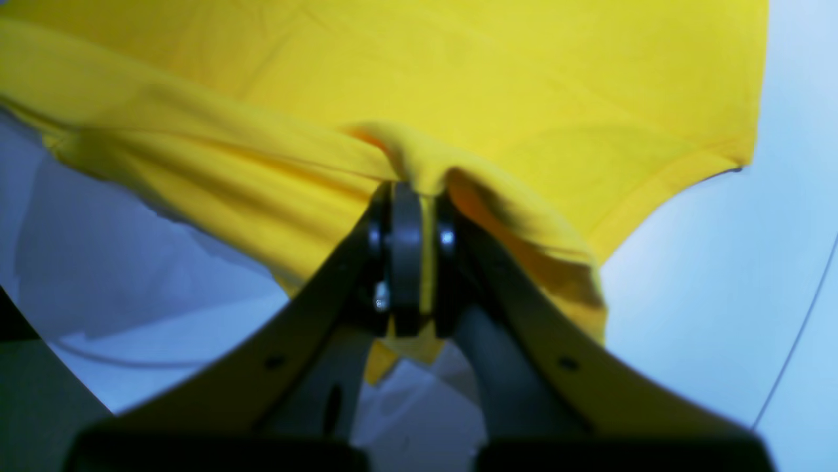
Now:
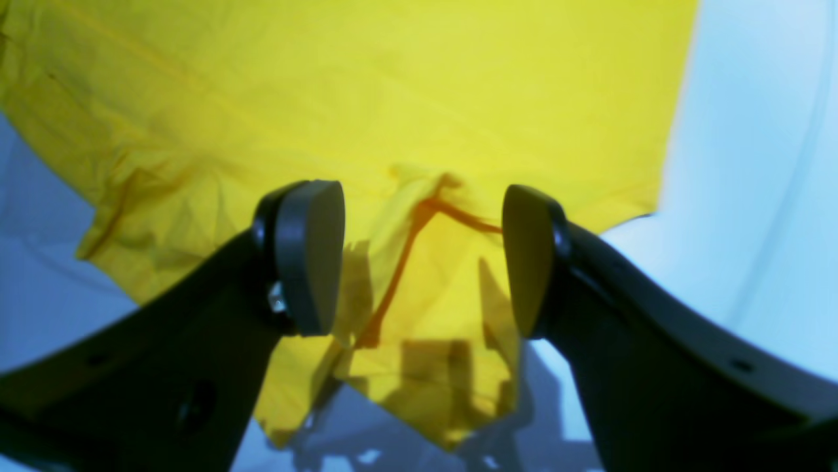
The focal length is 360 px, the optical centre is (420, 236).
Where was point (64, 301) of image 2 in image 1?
[142, 248]
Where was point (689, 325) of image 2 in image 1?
on the gripper
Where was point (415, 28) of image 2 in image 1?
out of view
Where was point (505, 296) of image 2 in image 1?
hidden
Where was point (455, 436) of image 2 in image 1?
hidden
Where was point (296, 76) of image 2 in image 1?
[379, 22]
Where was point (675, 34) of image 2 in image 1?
out of view
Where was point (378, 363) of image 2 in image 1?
hidden
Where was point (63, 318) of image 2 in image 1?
[143, 264]
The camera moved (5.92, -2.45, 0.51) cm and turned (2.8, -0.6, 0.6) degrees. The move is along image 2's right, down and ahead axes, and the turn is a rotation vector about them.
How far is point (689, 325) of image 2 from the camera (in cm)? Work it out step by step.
Same point in image 1: it moves with the camera, so can't triangulate
Depth ~ 5.8 cm
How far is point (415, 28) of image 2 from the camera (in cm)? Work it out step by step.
Same point in image 1: out of view, so can't triangulate
Depth ~ 24.0 cm
